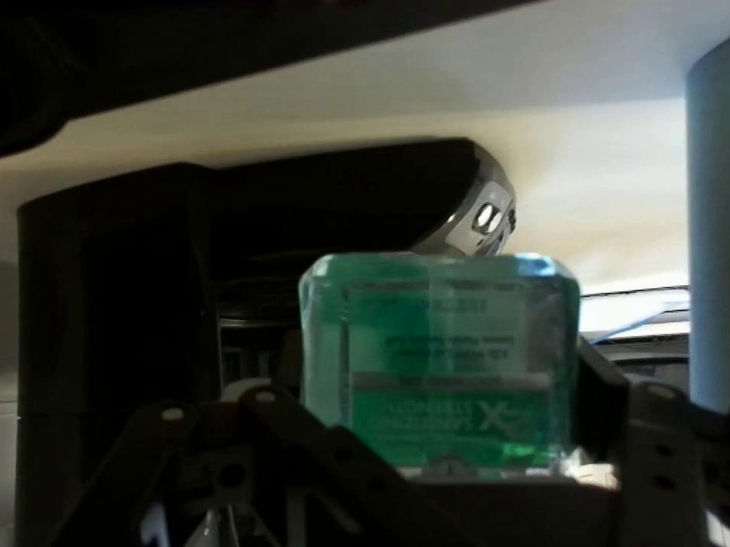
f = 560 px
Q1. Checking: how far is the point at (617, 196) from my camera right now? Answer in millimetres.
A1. Approximately 335 mm.

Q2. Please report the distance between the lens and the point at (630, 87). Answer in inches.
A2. Looks like 8.0 in.

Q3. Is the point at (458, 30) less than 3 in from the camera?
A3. No.

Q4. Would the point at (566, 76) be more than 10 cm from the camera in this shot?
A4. Yes.

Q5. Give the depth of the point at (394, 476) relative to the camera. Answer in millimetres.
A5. The depth is 87 mm.

